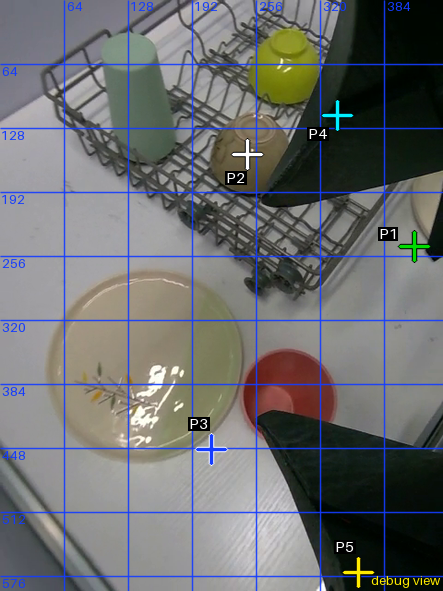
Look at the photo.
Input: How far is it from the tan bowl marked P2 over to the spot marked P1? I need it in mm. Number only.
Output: 245
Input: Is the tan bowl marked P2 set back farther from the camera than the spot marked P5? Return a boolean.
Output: True
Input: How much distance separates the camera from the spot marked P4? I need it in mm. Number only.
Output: 76
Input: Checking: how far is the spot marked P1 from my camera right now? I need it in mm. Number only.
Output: 465
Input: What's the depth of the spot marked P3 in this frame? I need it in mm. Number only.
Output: 369
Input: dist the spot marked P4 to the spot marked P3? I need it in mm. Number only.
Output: 354
